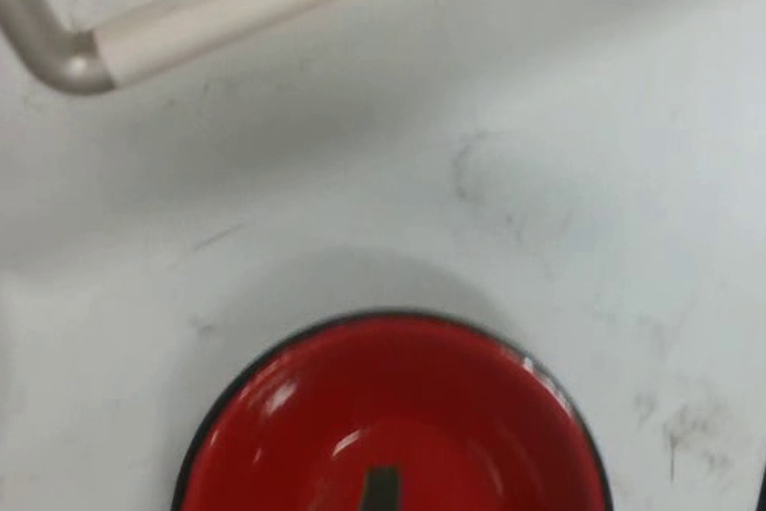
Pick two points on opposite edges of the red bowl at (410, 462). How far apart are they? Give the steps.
Actual size ≈ 14.8 cm
Endpoints: (201, 425), (609, 499)
Size in the image = √((609 - 201)² + (499 - 425)²) = 415 px
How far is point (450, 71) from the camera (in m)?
0.416
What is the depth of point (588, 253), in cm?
40.7
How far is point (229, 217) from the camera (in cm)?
40.5
